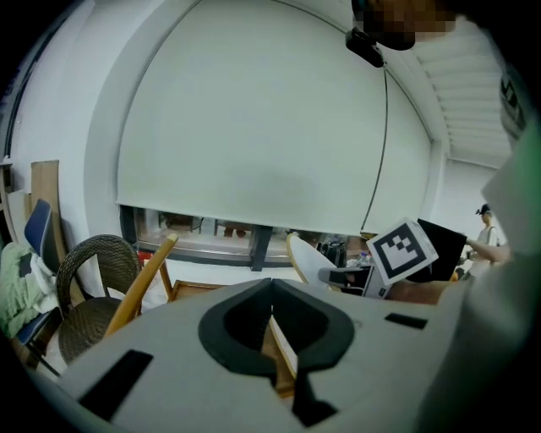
Question: camera to the pale blind at <270, 144> distance pls
Answer: Looks like 59.3 cm.

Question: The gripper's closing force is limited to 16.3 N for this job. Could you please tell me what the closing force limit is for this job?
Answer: It is 16.3 N.

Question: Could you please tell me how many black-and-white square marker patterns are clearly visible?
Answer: There is one black-and-white square marker pattern clearly visible.

Question: I'm wondering how far the surface at <232, 101> is from the pale blind at <270, 144>.
Answer: About 28.9 cm, straight-line.

Question: Give me the difference in range between the surface at <254, 274> and the surface at <245, 292>, the first being farther.
Answer: It's 73.9 cm deeper.

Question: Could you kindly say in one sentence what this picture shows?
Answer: It shows a fisheye view over a dark gripper in a bright room with chairs, large pale blinds and a black-and-white marker.

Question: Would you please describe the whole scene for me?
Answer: This is a wide-angle view of an indoor room with white walls and large pale blinds pulled most of the way down over the windows. Chairs stand on the left, including a brown woven one and a blue one with fabric on it, while dark gripper jaws sit at the bottom centre. On the right, there is a black-and-white square marker, and a person in a dark cap is in the background.

Question: I'd like to know how much farther the surface at <314, 238> is than the surface at <297, 225> from where the camera is.
Answer: The surface at <314, 238> is farther by 42.3 cm.

